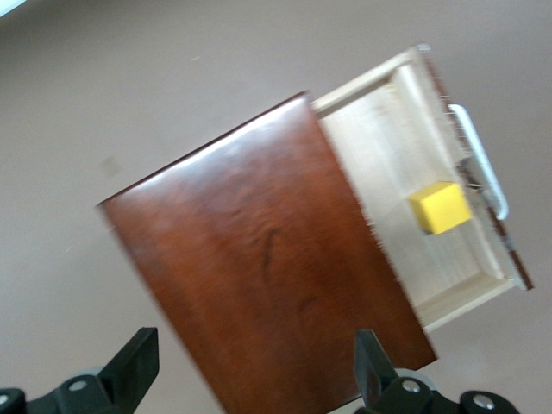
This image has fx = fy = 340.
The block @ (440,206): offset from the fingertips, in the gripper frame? right: 208 millimeters, up: 46 millimeters, forward: 248 millimeters
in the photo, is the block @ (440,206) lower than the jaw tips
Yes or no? no
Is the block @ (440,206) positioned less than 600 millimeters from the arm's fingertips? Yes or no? yes
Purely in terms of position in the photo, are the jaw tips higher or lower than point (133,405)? higher
